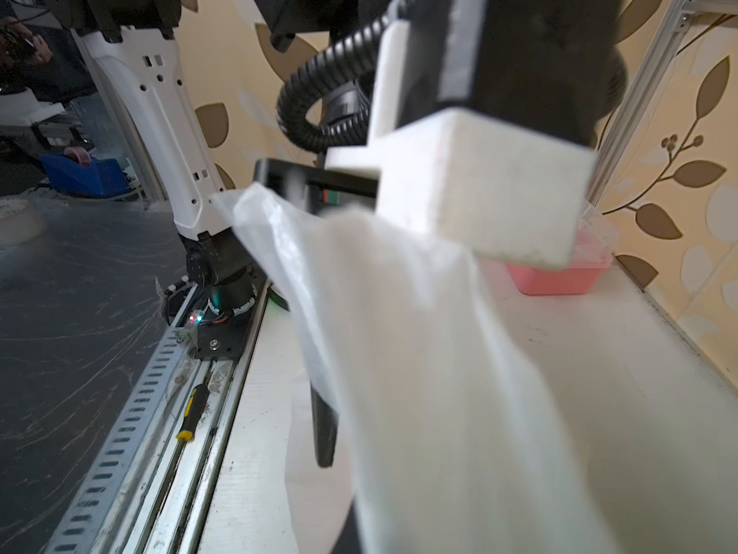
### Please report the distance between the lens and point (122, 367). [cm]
44.1 centimetres

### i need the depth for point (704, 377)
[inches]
17.2 inches

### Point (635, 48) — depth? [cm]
55.9 centimetres

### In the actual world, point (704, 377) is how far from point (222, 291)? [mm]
725 millimetres

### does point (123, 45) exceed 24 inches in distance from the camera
No

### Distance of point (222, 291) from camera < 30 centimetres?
No

